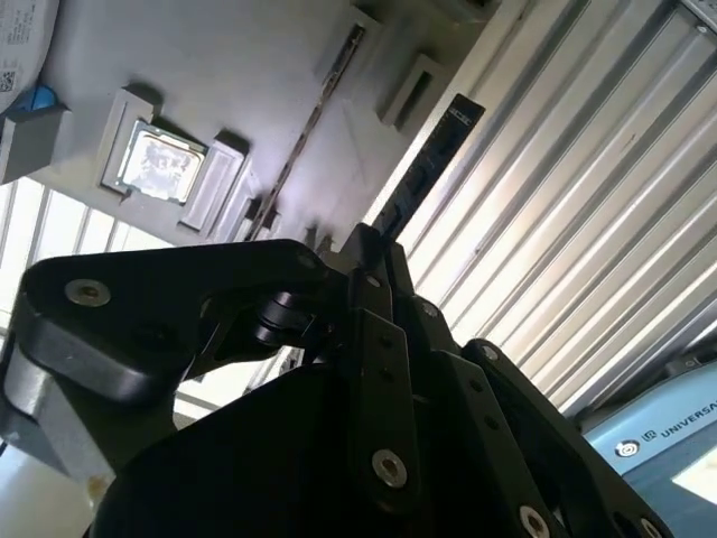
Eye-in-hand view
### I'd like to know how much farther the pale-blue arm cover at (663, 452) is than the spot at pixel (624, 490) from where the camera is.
The pale-blue arm cover at (663, 452) is 23.6 centimeters farther back.

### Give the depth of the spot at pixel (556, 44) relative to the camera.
The depth is 21.9 centimeters.

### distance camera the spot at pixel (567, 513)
I'd say 8.3 centimeters.

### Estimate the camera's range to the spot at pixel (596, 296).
That's 29.2 centimeters.

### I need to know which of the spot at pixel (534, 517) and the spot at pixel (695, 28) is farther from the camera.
Farther: the spot at pixel (695, 28)

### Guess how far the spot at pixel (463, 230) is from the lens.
Depth: 26.6 centimeters.

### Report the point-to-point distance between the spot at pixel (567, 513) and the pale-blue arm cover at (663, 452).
Estimated: 31.3 centimeters.

